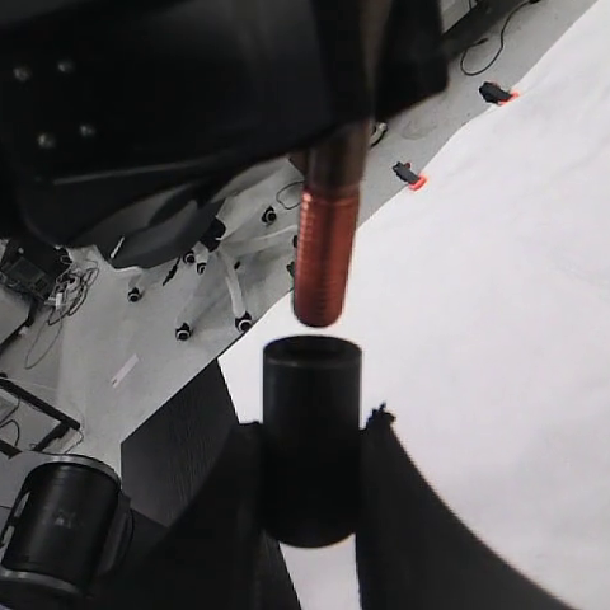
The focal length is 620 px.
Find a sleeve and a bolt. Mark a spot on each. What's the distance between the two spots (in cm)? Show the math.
Sleeve: pixel (310, 395), depth ≈ 10.5 cm
Bolt: pixel (323, 243), depth ≈ 11.3 cm
Difference across the image ≈ 2.6 cm
Depth difference = 11.3 − 10.5 = 0.8 cm
Straight-line distance = √(difference across the image² + depth difference²) = √(2.6² + 0.8²) = 2.7 cm
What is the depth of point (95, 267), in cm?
384.7
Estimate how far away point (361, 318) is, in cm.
60.9
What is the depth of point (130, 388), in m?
2.565
